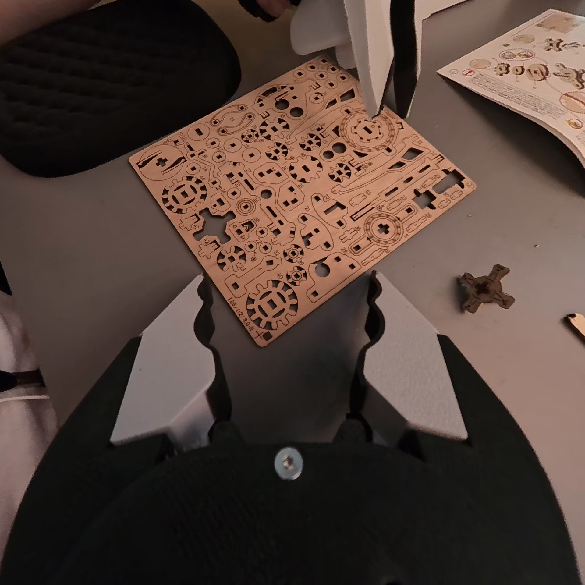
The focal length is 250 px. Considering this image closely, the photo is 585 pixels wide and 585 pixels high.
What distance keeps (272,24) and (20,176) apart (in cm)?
23.8

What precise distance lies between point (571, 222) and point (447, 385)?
0.602 feet

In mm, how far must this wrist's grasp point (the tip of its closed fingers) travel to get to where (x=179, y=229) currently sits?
77

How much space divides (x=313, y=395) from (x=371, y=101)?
0.559ft

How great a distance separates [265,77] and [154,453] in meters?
0.256

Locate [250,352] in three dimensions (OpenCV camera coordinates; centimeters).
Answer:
(-2.4, 3.4, 14.0)

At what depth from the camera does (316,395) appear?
5.27 inches

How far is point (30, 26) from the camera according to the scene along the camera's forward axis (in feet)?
0.610

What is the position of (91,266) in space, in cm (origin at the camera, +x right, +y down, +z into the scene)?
(-12.7, -1.7, 15.5)

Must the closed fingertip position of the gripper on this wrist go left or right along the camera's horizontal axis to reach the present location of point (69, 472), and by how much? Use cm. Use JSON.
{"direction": "left", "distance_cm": 4.6}

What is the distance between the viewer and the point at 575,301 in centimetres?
14.8

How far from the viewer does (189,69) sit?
179 millimetres

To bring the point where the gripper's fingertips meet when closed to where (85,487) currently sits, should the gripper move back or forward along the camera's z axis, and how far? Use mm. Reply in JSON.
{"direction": "back", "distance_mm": 103}

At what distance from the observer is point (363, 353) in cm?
8.1

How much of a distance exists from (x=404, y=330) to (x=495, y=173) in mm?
165

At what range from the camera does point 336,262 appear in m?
0.153

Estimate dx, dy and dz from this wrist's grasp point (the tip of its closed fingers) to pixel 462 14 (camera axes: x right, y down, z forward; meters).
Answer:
(0.155, -0.238, 0.068)

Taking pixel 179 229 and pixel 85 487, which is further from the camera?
pixel 179 229

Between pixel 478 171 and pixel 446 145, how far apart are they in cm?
3.0

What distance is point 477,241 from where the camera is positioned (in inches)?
6.27

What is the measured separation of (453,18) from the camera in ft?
0.720

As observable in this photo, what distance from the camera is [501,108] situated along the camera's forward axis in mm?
191

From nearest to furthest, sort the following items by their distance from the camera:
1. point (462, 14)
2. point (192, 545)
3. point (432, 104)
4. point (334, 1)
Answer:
1. point (192, 545)
2. point (334, 1)
3. point (432, 104)
4. point (462, 14)

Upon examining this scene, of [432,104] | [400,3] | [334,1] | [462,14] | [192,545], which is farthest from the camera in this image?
[462,14]

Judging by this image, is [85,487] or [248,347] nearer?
[85,487]

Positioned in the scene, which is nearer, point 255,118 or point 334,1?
point 334,1

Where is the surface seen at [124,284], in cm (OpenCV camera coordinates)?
(-10.3, -0.5, 15.1)
